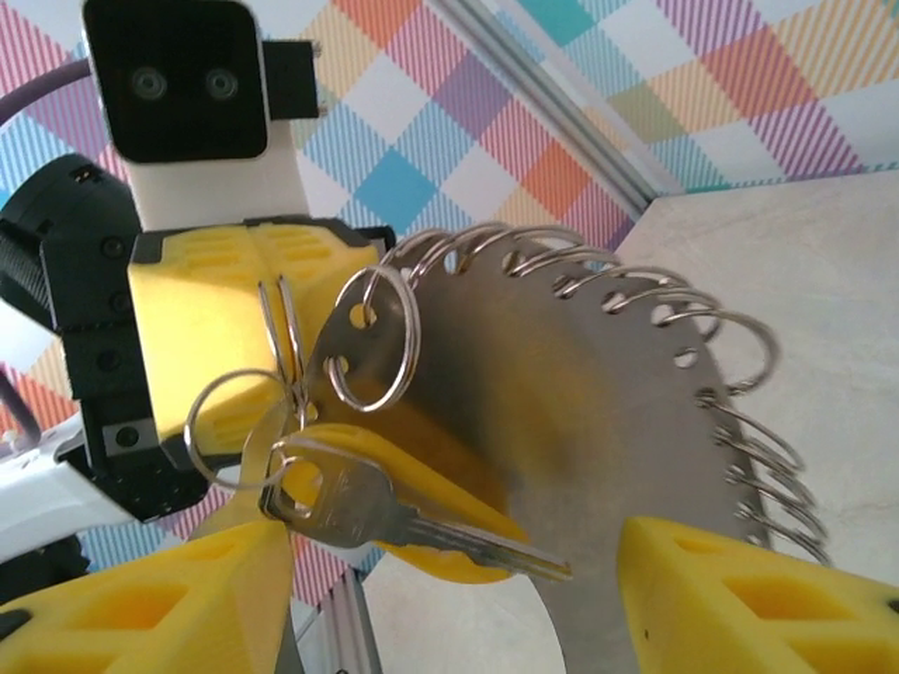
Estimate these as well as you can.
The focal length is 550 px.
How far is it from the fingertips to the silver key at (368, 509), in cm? 1.5 cm
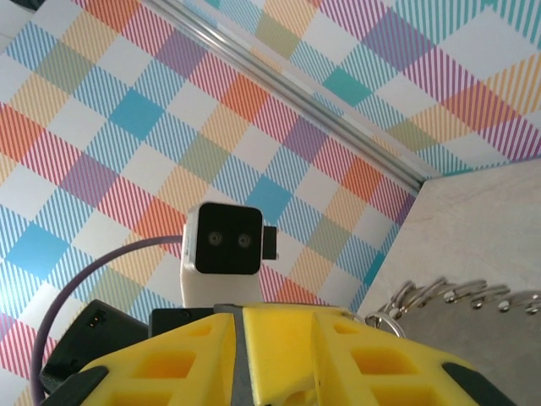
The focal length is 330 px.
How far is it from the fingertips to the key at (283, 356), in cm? 2.8 cm
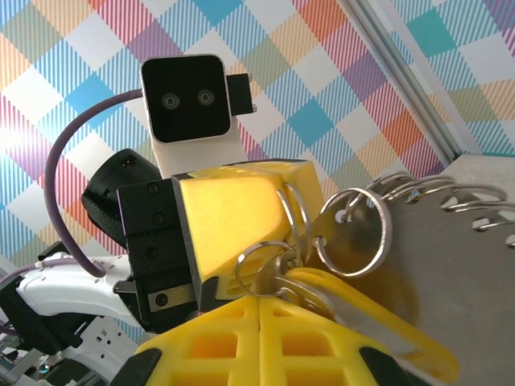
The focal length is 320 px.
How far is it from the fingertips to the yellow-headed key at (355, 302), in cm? 2.8 cm
